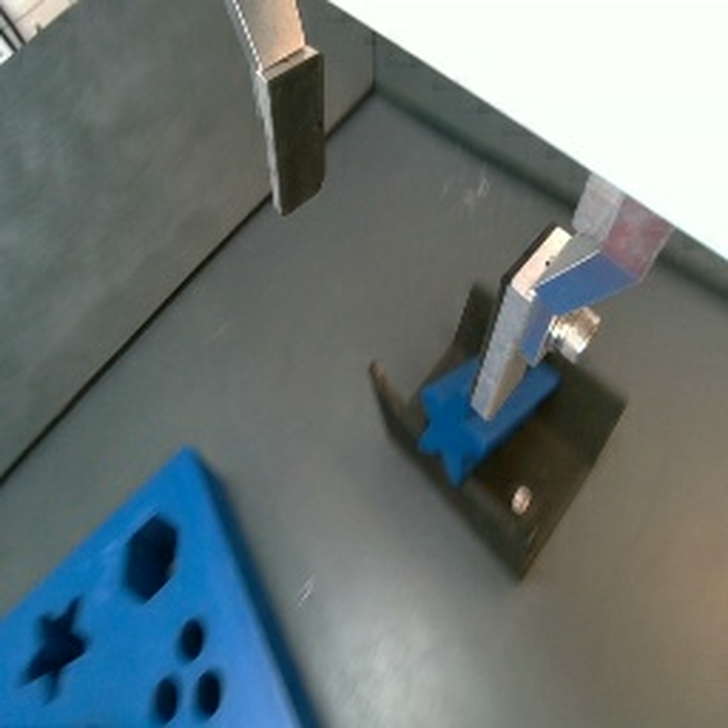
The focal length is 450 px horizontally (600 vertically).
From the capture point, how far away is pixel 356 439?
1.147 feet

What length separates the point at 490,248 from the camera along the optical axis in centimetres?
39.4

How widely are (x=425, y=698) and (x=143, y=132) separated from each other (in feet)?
1.458

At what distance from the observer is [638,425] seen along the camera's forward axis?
0.304m

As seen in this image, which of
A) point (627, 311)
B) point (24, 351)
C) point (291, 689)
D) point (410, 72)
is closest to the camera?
point (291, 689)

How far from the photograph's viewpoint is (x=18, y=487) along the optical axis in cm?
41.0

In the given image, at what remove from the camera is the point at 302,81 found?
0.127m

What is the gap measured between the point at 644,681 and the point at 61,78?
22.56 inches

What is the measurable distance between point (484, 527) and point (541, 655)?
64mm

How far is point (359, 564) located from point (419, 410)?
0.312 ft

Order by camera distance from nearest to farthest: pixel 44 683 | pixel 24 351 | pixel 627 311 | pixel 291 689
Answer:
1. pixel 291 689
2. pixel 44 683
3. pixel 627 311
4. pixel 24 351

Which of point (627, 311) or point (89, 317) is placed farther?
point (89, 317)

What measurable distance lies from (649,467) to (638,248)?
0.259 m

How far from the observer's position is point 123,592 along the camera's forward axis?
0.288m

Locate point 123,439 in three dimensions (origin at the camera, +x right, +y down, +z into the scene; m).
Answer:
(-0.212, 0.049, 0.404)

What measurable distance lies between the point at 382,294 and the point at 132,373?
25.1 centimetres

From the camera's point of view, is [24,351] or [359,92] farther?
[359,92]

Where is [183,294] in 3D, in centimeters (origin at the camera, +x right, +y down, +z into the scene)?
(-17.9, -5.7, 46.2)

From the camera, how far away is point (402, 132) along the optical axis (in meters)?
0.485

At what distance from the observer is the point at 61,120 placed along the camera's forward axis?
0.412 metres

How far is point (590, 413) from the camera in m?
0.290

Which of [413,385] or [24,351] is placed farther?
[24,351]

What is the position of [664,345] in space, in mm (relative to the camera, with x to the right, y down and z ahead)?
(226, -12, 323)
